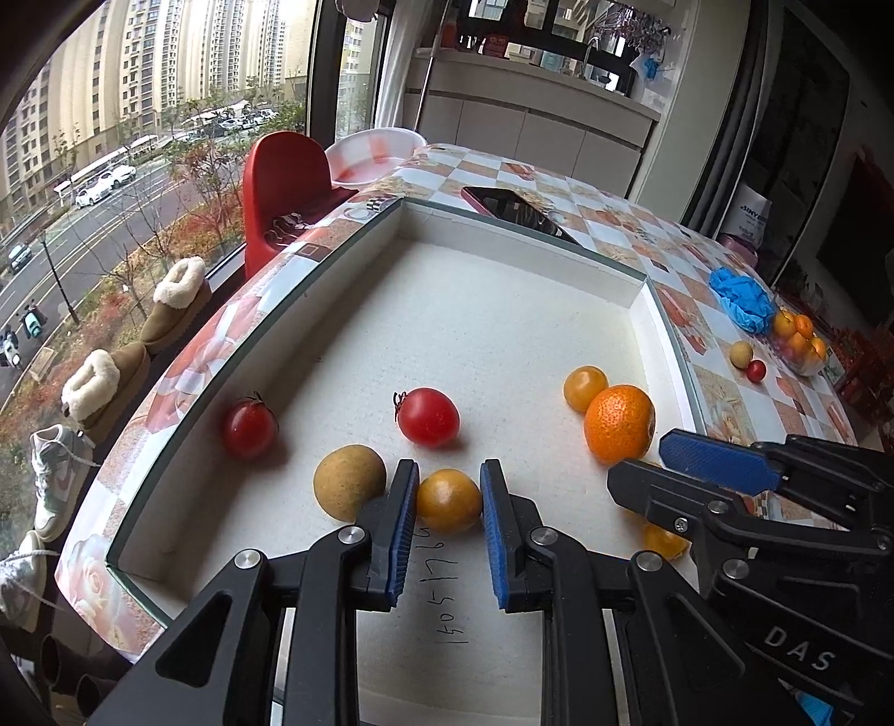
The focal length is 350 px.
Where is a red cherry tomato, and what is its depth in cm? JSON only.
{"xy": [426, 417], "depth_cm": 12.7}
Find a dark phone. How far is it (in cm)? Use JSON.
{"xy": [504, 205], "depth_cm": 33.9}
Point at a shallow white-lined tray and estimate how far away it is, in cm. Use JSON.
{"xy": [464, 306], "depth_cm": 21.2}
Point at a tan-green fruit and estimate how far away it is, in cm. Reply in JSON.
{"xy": [349, 477], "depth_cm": 10.3}
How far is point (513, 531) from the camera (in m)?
0.082
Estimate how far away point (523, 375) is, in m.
0.181
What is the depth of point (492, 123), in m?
1.239
